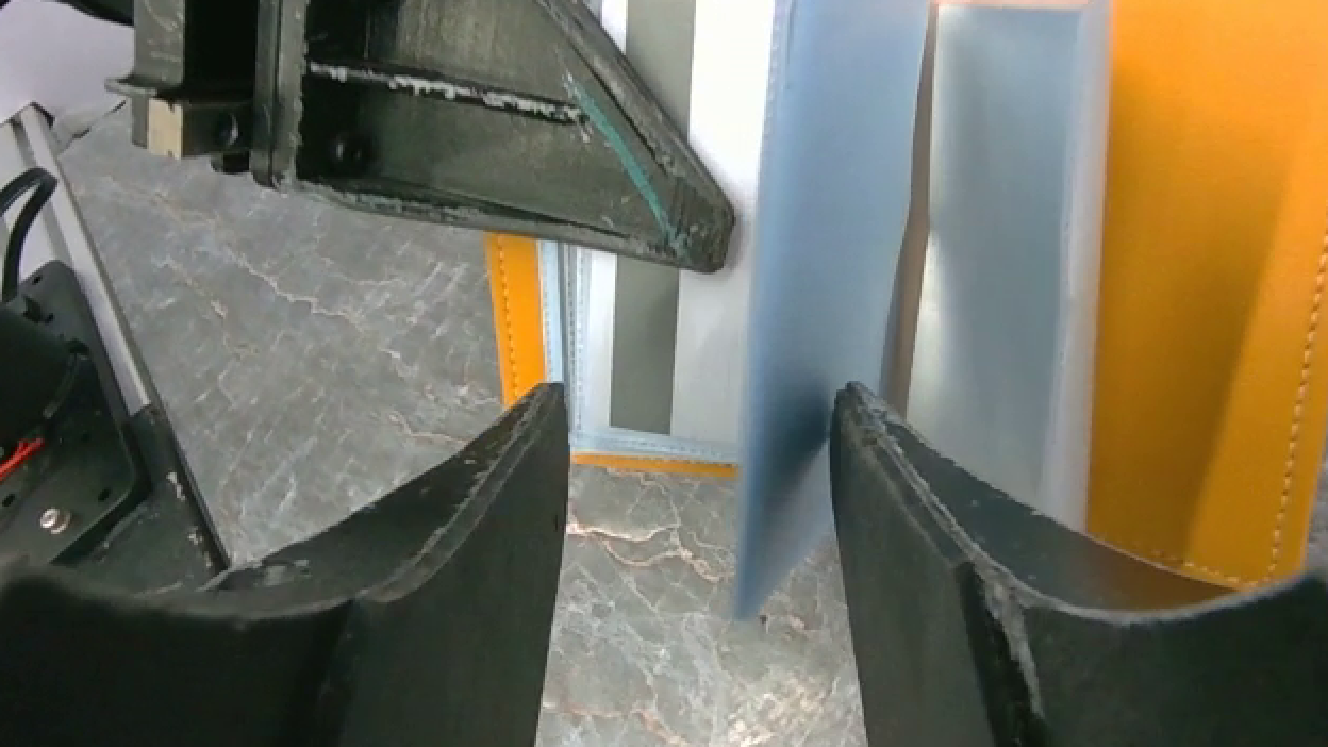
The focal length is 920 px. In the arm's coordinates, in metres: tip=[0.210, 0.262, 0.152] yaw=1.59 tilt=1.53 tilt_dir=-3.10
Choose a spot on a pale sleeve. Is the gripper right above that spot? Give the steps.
Pale sleeve: at (826, 250)
Spot straight below the gripper: (864, 645)
Error right in the image ≈ 0.025 m (measured in the arm's xy plane; from this camera angle, the point appears left of the landing spot)
Error up in the image ≈ 0.013 m
Image right, in the arm's axes = (cos(yaw), sin(yaw)) = (cos(1.59), sin(1.59)) = (-0.019, 1.000)
Image up, in the arm's axes = (-sin(yaw), cos(yaw)) = (-1.000, -0.019)
Move = error right · image right + error up · image up = 0.025 · (-0.019, 1.000) + 0.013 · (-1.000, -0.019) = (-0.013, 0.025) m
New position = tip + move = (0.210, 0.262) + (-0.013, 0.025) = (0.197, 0.287) m
Length of the move = √((-0.013)² + 0.025²) = 0.028 m
Lined up (within 0.02 m)? 0.028 ≥ 0.02, so no
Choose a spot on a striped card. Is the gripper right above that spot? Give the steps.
Striped card: at (660, 337)
Spot straight below the gripper: (864, 645)
Error right in the image ≈ -0.013 m
Error up in the image ≈ 0.026 m
Image right, in the arm's axes = (cos(yaw), sin(yaw)) = (cos(1.59), sin(1.59)) = (-0.019, 1.000)
Image up, in the arm's axes = (-sin(yaw), cos(yaw)) = (-1.000, -0.019)
Move = error right · image right + error up · image up = -0.013 · (-0.019, 1.000) + 0.026 · (-1.000, -0.019) = (-0.026, -0.013) m
New position = tip + move = (0.210, 0.262) + (-0.026, -0.013) = (0.184, 0.249) m
Length of the move = √((-0.026)² + (-0.013)²) = 0.029 m
Lined up (within 0.02 m)? 0.029 ≥ 0.02, so no
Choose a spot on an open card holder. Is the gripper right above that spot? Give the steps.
Open card holder: at (1237, 209)
Spot straight below the gripper: (864, 645)
Error right in the image ≈ 0.087 m
Error up in the image ≈ 0.020 m
Image right, in the arm's axes = (cos(yaw), sin(yaw)) = (cos(1.59), sin(1.59)) = (-0.019, 1.000)
Image up, in the arm's axes = (-sin(yaw), cos(yaw)) = (-1.000, -0.019)
Move = error right · image right + error up · image up = 0.087 · (-0.019, 1.000) + 0.020 · (-1.000, -0.019) = (-0.022, 0.087) m
New position = tip + move = (0.210, 0.262) + (-0.022, 0.087) = (0.188, 0.349) m
Length of the move = √((-0.022)² + 0.087²) = 0.090 m
Lined up (within 0.02 m)? 0.090 ≥ 0.02, so no
